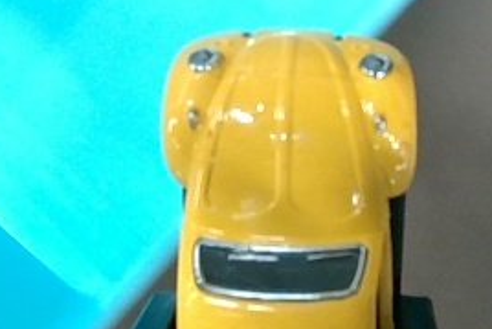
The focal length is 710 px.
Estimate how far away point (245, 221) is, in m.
0.125
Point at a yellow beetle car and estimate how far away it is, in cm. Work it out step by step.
Location: (289, 124)
Edges: (178, 275), (397, 275)
Size in the image = 397 - 178 = 219 px
True size ≈ 4.1 cm
Distance = focal length * true size / size in the image = 710 * 4.1 / 219 = 13.3 cm
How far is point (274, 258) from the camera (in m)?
0.124
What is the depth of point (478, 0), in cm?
30.7
